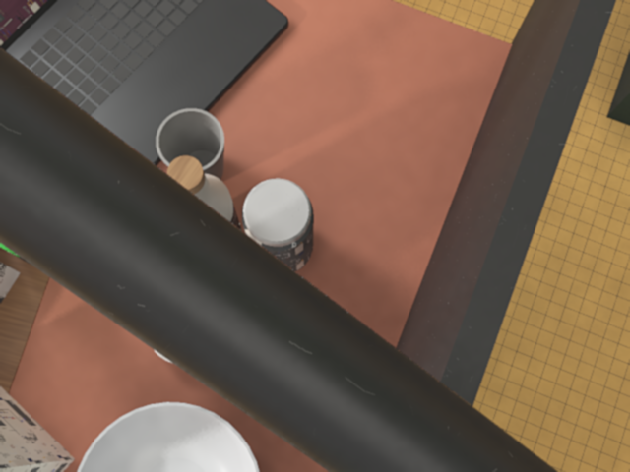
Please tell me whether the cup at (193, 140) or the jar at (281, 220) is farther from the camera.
The cup.
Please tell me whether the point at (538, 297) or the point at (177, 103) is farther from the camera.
The point at (538, 297).
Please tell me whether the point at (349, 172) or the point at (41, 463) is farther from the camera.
The point at (349, 172).
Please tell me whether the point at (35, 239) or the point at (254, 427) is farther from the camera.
The point at (254, 427).
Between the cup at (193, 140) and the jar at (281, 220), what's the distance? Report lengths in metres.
0.199 metres.
